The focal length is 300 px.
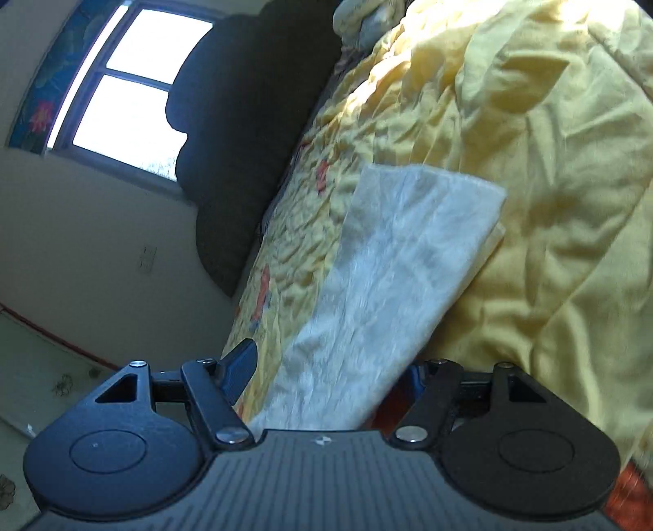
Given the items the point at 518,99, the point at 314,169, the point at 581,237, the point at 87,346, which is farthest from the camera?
the point at 87,346

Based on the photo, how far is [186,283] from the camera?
61.38 inches

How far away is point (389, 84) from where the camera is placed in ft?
0.950

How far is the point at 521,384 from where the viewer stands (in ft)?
0.244

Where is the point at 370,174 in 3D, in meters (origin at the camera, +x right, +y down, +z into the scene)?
(0.035, -0.072, 0.213)

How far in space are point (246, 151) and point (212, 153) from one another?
0.178 meters

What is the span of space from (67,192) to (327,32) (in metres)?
1.760

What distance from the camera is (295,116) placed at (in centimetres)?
143.8

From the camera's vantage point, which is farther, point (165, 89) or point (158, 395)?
point (165, 89)

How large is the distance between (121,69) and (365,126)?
1.845 m

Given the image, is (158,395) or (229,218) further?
(229,218)

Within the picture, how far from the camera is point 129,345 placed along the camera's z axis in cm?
155.0

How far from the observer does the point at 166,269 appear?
1519 millimetres

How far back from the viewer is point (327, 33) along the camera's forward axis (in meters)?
1.340

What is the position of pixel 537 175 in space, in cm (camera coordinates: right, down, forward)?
(8.8, -4.1, 9.8)

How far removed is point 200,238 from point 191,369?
154.4 centimetres

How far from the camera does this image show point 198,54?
123.0 centimetres
